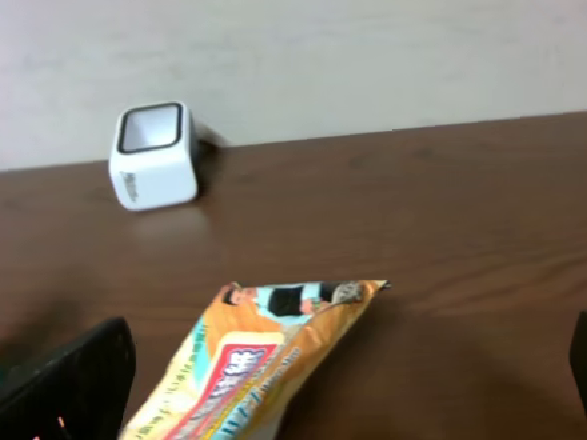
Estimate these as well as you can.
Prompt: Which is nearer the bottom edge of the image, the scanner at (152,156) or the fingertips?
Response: the fingertips

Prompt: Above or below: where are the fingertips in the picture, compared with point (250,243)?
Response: below

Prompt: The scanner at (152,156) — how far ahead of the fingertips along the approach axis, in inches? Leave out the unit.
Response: 14.3

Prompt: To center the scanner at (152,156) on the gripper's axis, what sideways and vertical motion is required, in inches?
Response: left by 8.2 / down by 3.1

